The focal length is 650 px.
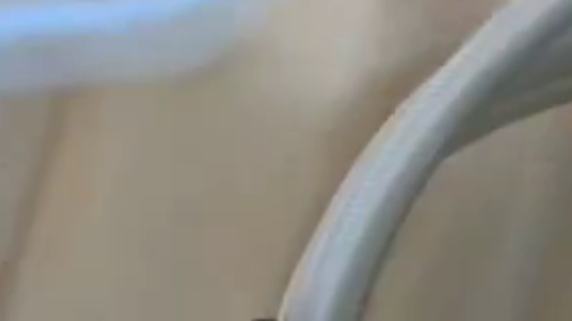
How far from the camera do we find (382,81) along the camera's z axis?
0.473 ft

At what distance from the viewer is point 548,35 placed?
0.296 feet

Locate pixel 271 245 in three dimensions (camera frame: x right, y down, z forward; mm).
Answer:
(-3, 19, 142)

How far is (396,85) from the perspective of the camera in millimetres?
144

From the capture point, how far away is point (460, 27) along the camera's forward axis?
0.477 feet

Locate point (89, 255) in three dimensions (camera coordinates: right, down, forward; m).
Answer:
(-0.043, 0.021, 0.139)

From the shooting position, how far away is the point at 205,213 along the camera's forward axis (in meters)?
0.141

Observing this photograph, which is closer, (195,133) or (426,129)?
(426,129)

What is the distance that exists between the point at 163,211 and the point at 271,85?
0.036 metres

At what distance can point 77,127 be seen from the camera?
0.139 metres

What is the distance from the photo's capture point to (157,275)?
0.141m

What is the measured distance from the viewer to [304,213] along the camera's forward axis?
0.143m

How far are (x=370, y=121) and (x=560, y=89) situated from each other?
4.2 centimetres

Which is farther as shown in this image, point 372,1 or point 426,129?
point 372,1

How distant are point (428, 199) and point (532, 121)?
0.027 meters

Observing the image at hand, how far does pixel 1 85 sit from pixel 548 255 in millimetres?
124

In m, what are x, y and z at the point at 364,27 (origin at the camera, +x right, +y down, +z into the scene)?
(0.016, -0.028, 0.144)

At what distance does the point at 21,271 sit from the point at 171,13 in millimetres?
65

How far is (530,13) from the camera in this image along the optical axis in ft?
0.295

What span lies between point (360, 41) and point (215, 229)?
51 mm

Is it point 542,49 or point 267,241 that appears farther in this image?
point 267,241
